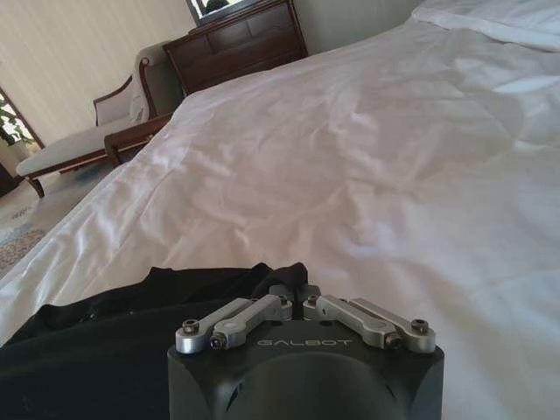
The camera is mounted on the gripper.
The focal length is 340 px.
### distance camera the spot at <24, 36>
~340.1 centimeters

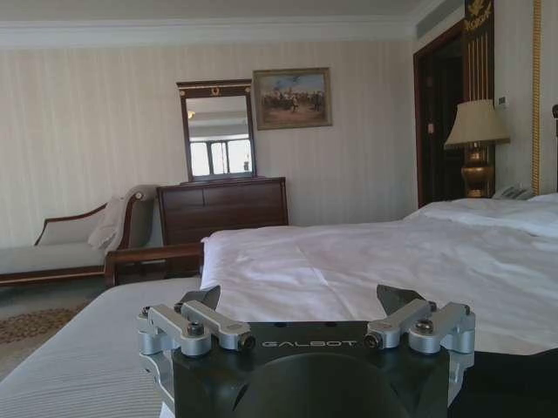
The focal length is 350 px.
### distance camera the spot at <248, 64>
~351.3 centimeters

